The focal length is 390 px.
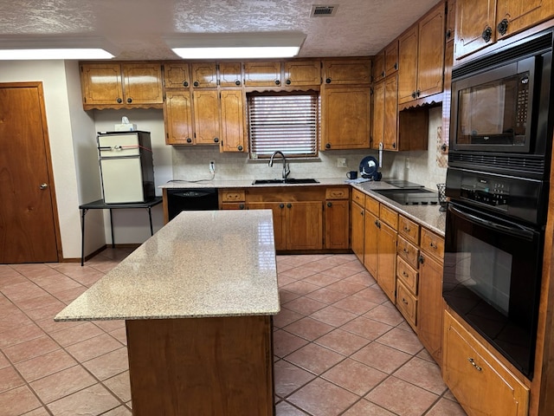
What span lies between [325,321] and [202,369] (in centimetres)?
170

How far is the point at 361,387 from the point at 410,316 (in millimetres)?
751

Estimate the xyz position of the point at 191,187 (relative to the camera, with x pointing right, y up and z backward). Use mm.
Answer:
(-1000, 238, -4578)

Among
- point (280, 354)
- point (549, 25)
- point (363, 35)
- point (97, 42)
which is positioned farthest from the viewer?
point (363, 35)

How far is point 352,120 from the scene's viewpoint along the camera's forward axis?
15.5 ft

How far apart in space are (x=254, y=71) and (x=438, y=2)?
230 cm

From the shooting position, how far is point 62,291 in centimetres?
377

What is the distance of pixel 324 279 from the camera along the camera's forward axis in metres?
3.90

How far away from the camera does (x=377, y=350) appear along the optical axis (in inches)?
101

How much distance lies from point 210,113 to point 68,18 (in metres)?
1.88

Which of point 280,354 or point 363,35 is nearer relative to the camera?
point 280,354

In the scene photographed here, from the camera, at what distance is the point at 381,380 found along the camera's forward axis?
88.7 inches

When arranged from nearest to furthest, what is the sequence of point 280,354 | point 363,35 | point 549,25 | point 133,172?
point 549,25 → point 280,354 → point 363,35 → point 133,172

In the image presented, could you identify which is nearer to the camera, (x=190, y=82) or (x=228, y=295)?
(x=228, y=295)

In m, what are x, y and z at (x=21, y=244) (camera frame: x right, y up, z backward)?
(-3.07, -0.44, -4.68)

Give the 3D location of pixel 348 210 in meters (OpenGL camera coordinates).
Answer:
(0.84, -0.03, -4.62)

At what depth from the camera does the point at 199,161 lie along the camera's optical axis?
5109 millimetres

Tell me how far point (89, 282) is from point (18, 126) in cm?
204

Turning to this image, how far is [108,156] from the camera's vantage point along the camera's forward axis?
4.48 metres

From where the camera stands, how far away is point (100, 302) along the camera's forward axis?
138 centimetres

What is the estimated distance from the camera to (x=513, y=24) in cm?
142

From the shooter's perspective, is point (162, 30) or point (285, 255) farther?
point (285, 255)

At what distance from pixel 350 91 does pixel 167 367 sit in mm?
4007
